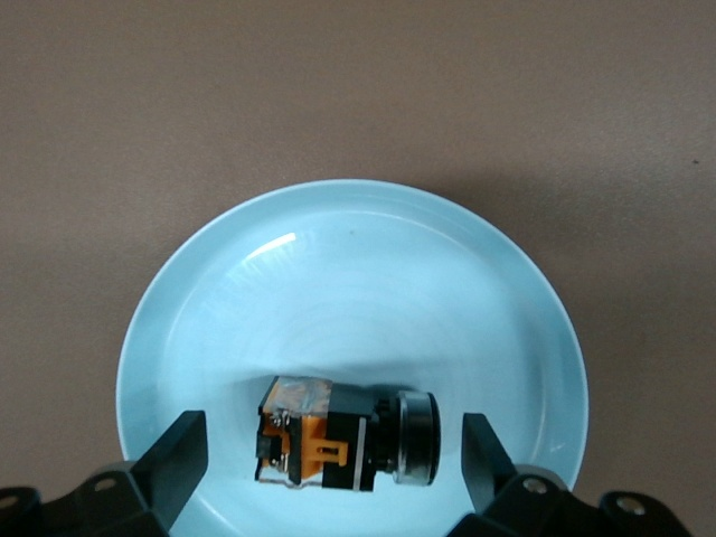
Input: how far away is pixel (661, 216) from the camera in this shot
[a] 8 cm
[b] 18 cm
[c] 37 cm
[d] 77 cm
Output: b
Input: Which of the orange switch at (347, 445) and pixel (222, 391) is at the greater distance from the camera?
[a] pixel (222, 391)
[b] the orange switch at (347, 445)
Output: a
Input: Give an estimate of the distance between pixel (119, 26) and pixel (222, 391).
[a] 68 cm
[b] 15 cm
[c] 42 cm
[d] 25 cm
Output: b
Input: I want to know how far pixel (590, 111) is from the camera.
[a] 17 cm
[b] 9 cm
[c] 31 cm
Output: a
